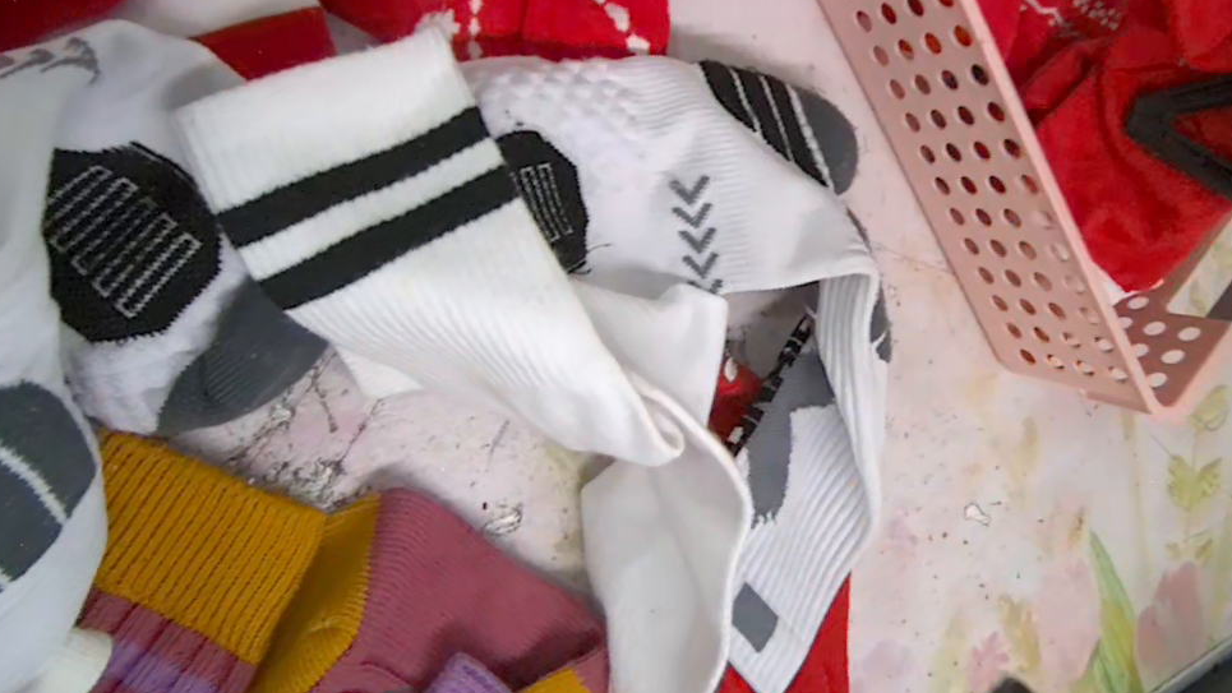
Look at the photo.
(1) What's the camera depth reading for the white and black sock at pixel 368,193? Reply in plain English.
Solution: Approximately 220 millimetres.
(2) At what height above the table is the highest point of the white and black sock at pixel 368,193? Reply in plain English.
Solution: It reaches 80 millimetres.
